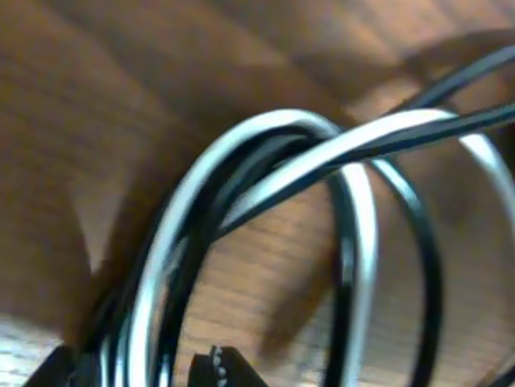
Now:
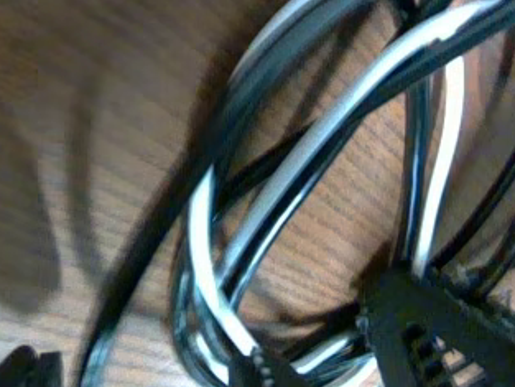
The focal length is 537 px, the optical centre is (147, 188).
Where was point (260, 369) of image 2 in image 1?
on the gripper
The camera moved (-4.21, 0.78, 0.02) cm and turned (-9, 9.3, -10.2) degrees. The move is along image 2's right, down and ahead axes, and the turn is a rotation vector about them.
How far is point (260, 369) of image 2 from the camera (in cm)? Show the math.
Match in image 1: it moves with the camera, so can't triangulate
Depth ≈ 8.6 cm
